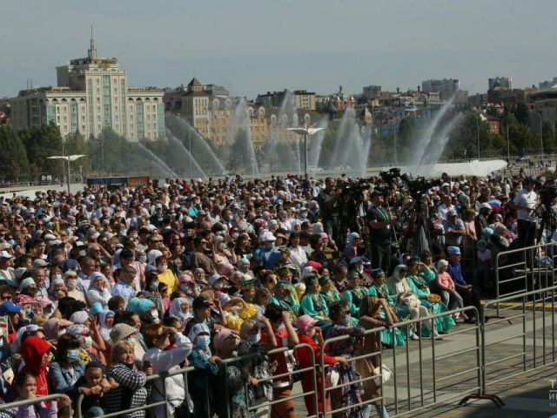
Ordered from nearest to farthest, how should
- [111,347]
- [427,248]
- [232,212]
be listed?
[111,347], [427,248], [232,212]

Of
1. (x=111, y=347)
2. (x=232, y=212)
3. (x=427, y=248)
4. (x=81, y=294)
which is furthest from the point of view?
(x=232, y=212)

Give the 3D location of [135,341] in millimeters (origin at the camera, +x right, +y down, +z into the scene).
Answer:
(-1275, 1182, 9500)

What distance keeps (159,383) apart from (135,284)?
5.04 meters

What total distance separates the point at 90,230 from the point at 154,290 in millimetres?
5823

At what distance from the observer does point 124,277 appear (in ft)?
42.6

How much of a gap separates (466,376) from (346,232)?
823cm

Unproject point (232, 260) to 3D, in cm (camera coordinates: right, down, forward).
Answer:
(-74, 84, 1725)

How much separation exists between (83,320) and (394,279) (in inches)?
258

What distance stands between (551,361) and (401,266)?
3.39 metres

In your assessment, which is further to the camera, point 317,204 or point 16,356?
point 317,204

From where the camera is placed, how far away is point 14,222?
73.4 ft

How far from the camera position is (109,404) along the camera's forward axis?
800cm

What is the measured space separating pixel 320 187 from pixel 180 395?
26.6 m

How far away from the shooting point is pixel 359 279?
14.9 m

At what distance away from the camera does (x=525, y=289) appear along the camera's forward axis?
16.8 m

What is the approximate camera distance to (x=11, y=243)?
1878 centimetres

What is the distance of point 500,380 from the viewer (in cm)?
1198

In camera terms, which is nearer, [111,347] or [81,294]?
[111,347]

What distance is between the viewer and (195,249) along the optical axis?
16273 mm

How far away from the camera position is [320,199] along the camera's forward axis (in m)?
22.4

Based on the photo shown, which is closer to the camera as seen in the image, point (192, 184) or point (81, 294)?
point (81, 294)

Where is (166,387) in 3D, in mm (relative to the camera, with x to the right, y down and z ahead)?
(-868, 1388, 8279)
